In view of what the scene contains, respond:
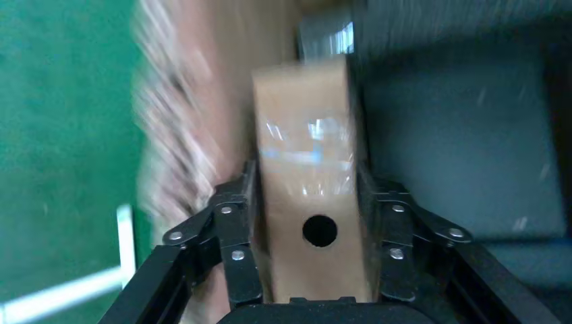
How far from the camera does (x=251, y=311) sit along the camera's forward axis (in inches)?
2.77

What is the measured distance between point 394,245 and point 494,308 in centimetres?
3.0

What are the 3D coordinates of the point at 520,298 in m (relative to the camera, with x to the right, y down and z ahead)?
(0.062, 0.035, 0.077)

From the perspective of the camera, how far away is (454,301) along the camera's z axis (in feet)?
0.322

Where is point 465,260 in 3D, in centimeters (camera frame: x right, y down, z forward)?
(5.5, 2.9, 9.1)

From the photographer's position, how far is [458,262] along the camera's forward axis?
9.4 cm

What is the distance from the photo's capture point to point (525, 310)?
0.073 meters

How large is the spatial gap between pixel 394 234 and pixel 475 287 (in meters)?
0.027

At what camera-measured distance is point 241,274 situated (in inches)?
3.41

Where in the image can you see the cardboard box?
(307, 175)

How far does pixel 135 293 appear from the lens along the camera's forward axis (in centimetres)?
8.1

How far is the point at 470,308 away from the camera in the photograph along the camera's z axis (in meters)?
0.089

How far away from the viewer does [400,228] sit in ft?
0.347
